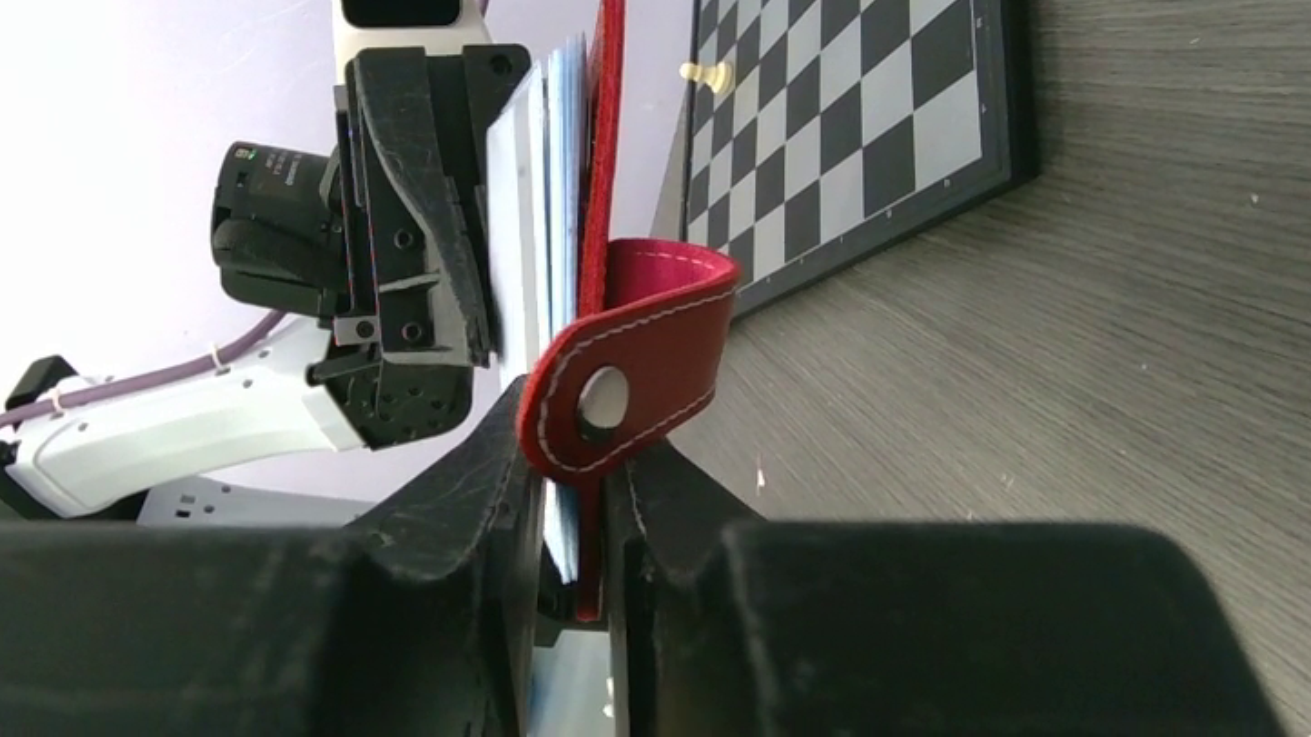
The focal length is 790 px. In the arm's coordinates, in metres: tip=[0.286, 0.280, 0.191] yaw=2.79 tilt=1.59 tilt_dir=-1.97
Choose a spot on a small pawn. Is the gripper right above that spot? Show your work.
Small pawn: pixel (716, 75)
Going straight down, the gripper lands at: (1276, 521)
Offset right in the image ~ -0.130 m
Offset up in the image ~ 0.380 m
Image right, in the arm's axes = (cos(yaw), sin(yaw)) = (cos(2.79), sin(2.79)) = (-0.939, 0.344)
Image up, in the arm's axes = (-sin(yaw), cos(yaw)) = (-0.344, -0.939)
Move = offset right * image right + offset up * image up = -0.130 * (-0.939, 0.344) + 0.380 * (-0.344, -0.939) = (-0.009, -0.402) m
New position = tip + move = (0.286, 0.280) + (-0.009, -0.402) = (0.277, -0.122) m
Length of the move = sqrt((-0.009)**2 + (-0.402)**2) = 0.402 m
Lined up (within 0.02 m)? 0.402 >= 0.02, so no
